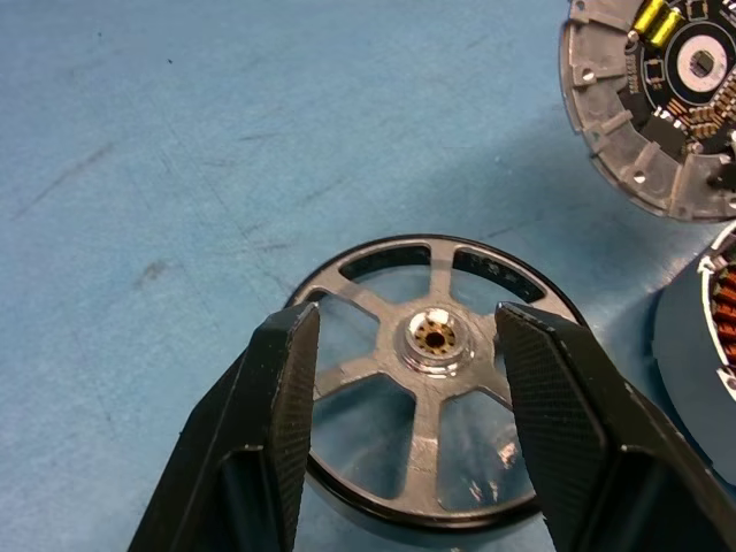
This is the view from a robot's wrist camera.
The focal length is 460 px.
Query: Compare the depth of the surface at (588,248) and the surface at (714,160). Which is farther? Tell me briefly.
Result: That's the surface at (588,248).
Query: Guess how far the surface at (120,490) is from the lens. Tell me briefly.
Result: Approximately 126 millimeters.
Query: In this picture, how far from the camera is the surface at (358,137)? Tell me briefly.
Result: 199 millimeters from the camera.
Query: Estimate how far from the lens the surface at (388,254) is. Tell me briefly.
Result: 154 millimeters from the camera.
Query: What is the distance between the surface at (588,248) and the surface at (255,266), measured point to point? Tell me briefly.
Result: Looks like 122 millimeters.
